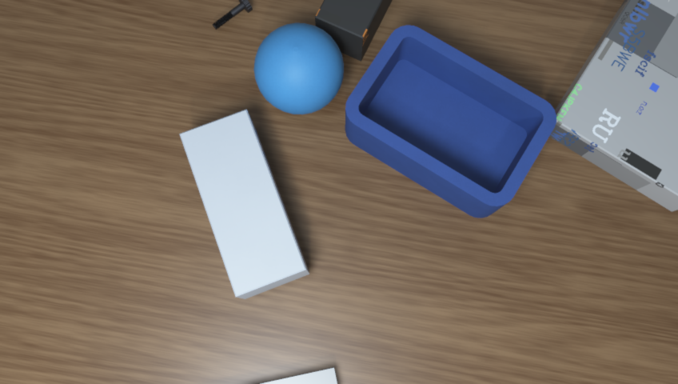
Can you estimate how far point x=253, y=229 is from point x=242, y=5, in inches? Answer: 6.4
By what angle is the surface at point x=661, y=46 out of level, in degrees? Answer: 0
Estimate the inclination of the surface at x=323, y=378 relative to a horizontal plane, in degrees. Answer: 0
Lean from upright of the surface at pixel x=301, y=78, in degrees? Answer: 54
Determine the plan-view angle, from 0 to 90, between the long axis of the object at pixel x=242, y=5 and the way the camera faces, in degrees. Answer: 52
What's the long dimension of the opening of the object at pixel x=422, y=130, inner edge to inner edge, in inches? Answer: 3.9
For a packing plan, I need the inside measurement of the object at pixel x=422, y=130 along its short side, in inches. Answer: 2.3
